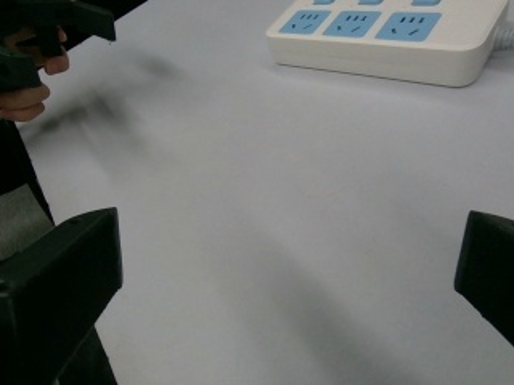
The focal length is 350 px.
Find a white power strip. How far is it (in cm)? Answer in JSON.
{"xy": [413, 40], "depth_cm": 22.7}
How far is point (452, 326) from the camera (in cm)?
15.0
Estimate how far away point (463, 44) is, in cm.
21.1
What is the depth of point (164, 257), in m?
0.23
